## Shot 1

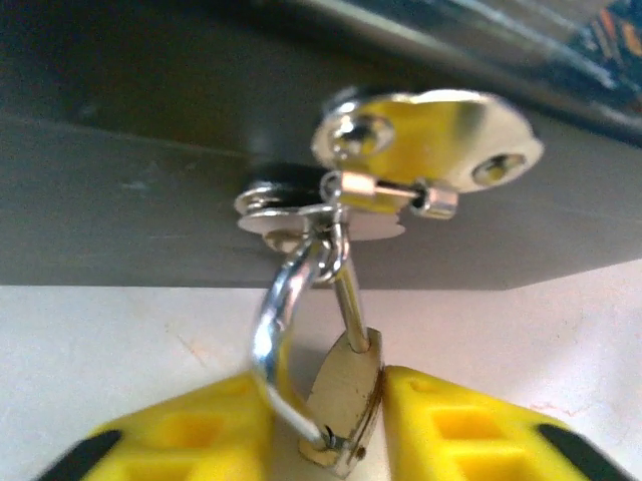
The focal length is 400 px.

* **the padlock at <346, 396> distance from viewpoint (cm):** 8
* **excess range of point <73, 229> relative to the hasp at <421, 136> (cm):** 2
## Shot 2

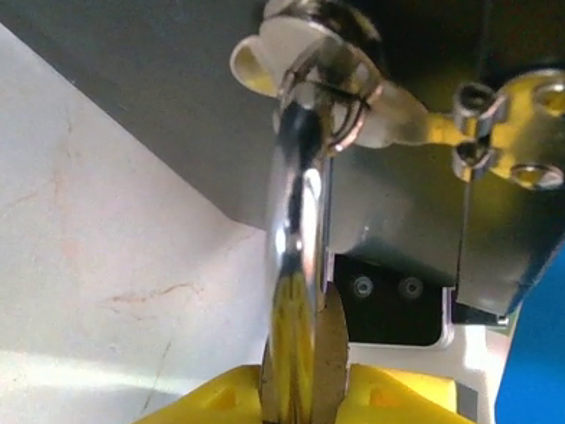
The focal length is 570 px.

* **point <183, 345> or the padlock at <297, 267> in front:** padlock at <297, 267>
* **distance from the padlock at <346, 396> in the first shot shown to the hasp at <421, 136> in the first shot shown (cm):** 6
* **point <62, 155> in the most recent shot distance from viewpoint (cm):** 10
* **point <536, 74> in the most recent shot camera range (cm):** 6
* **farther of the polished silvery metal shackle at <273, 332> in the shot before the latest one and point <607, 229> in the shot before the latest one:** point <607, 229> in the shot before the latest one
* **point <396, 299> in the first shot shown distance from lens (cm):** 13
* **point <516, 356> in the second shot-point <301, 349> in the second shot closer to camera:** point <301, 349> in the second shot
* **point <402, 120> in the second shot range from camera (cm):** 7
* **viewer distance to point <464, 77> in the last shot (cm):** 6
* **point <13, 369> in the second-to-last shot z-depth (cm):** 8
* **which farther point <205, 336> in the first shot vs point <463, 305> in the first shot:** point <463, 305> in the first shot
